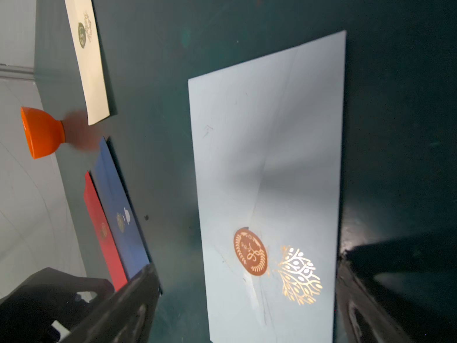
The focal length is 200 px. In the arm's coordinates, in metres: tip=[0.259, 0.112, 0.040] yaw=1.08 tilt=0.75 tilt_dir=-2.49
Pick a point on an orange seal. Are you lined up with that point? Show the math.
Orange seal: at (250, 251)
Where the gripper would land if it went straight down: (277, 247)
Offset right in the image ≈ -0.021 m
Offset up in the image ≈ -0.011 m
Image right, in the arm's axes = (cos(yaw), sin(yaw)) = (cos(1.08), sin(1.08)) = (0.471, 0.882)
Image up, in the arm's axes = (-sin(yaw), cos(yaw)) = (-0.882, 0.471)
Move = offset right × image right + offset up × image up = -0.021 × (0.471, 0.882) + (-0.011) × (-0.882, 0.471) = (0.000, -0.024) m
New position = tip + move = (0.259, 0.112) + (0.000, -0.024) = (0.259, 0.088) m
Length of the move = √(0.000² + (-0.024)²) = 0.024 m
Lined up (within 0.02 m)? 0.024 ≥ 0.02, so no
